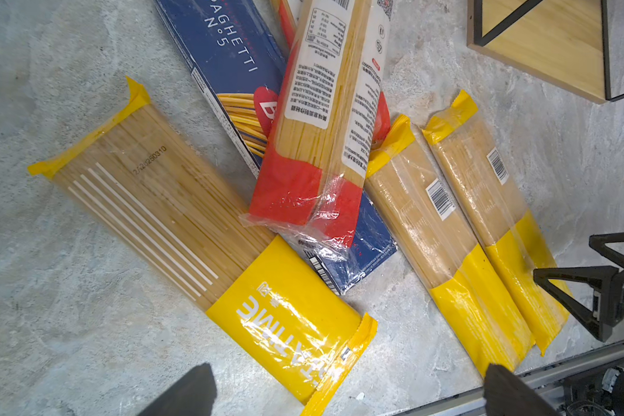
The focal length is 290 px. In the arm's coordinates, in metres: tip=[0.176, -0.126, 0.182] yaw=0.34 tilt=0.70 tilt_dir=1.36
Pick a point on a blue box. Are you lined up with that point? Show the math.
Blue box: pixel (220, 36)
Where the gripper would land if it went straight down: (276, 295)
Error right in the image ≈ -0.049 m
Error up in the image ≈ 0.186 m
Image right, in the arm's axes = (cos(yaw), sin(yaw)) = (cos(0.34), sin(0.34)) = (0.943, 0.333)
Image up, in the arm's axes = (-sin(yaw), cos(yaw)) = (-0.333, 0.943)
Move = error right × image right + error up × image up = -0.049 × (0.943, 0.333) + 0.186 × (-0.333, 0.943) = (-0.108, 0.159) m
New position = tip + move = (0.176, -0.126) + (-0.108, 0.159) = (0.068, 0.033) m
Distance to move = √((-0.108)² + 0.159²) = 0.192 m
Lined up (within 0.02 m)? 0.192 ≥ 0.02, so no
